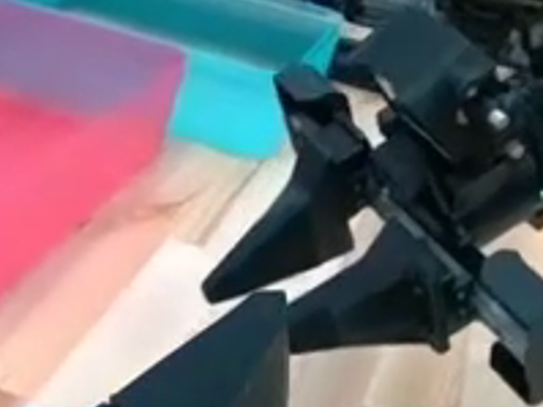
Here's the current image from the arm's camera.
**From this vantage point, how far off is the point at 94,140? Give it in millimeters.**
458 mm.

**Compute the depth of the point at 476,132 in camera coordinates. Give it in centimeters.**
31.0 cm.

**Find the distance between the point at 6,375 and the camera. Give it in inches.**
14.9 in.

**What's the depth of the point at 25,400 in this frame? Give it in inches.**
14.4 in.

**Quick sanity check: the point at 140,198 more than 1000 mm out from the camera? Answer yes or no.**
No.

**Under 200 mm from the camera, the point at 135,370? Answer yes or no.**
No.

